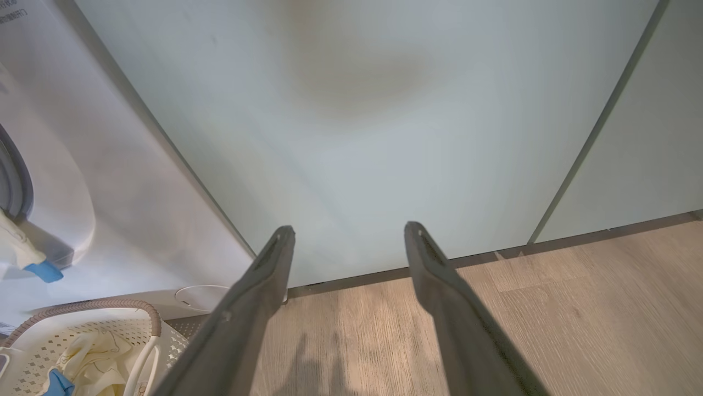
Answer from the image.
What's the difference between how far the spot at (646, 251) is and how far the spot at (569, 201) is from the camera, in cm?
11.2 centimeters
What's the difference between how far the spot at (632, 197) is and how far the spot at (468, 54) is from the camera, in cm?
17.7 centimeters
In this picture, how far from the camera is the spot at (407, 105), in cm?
22.8 centimeters
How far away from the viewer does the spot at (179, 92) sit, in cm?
19.5 centimeters
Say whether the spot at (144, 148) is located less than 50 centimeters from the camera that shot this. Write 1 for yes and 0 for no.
1
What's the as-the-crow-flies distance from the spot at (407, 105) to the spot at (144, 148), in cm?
22.6 centimeters
